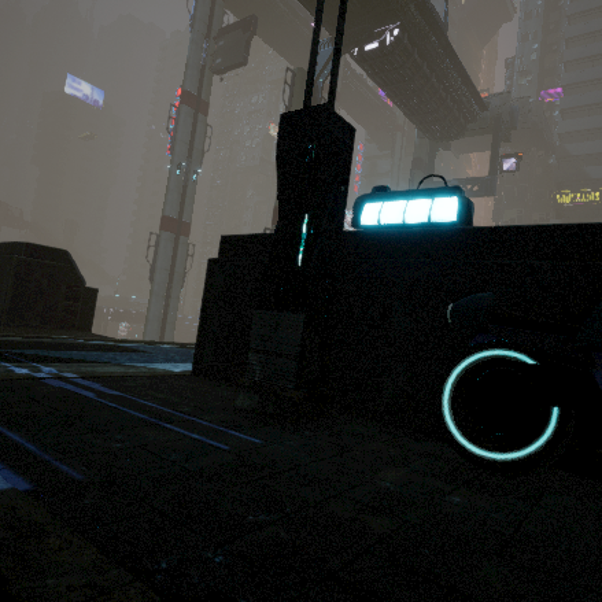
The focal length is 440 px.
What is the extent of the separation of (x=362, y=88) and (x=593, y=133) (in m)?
27.1

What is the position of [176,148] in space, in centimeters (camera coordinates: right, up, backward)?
(-853, 1058, -3081)

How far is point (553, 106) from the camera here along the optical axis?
174ft

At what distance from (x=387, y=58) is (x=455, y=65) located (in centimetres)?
576

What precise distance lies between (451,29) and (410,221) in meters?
75.9

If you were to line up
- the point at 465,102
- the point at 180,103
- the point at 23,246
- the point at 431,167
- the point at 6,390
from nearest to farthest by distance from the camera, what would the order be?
the point at 6,390 < the point at 23,246 < the point at 465,102 < the point at 180,103 < the point at 431,167

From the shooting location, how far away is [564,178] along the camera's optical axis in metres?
48.7

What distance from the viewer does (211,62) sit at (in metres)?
32.4

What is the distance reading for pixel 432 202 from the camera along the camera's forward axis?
170 inches

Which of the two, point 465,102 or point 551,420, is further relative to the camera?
point 465,102

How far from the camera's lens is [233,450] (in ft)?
9.80

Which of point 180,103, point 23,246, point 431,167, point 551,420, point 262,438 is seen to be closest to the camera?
point 551,420

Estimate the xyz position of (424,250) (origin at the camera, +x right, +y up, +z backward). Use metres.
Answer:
(1.25, 0.52, -4.33)

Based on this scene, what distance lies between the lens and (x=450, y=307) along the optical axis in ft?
11.6

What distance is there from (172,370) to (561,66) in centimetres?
6589

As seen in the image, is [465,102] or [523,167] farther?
[523,167]

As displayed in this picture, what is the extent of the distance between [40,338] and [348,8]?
21559mm

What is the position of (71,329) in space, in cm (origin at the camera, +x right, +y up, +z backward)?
(-576, -71, -1160)

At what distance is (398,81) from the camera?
83.7 feet

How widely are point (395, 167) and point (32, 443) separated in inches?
2255

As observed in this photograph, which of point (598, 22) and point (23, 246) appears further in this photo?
point (598, 22)

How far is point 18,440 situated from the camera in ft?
9.01

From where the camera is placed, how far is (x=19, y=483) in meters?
2.15
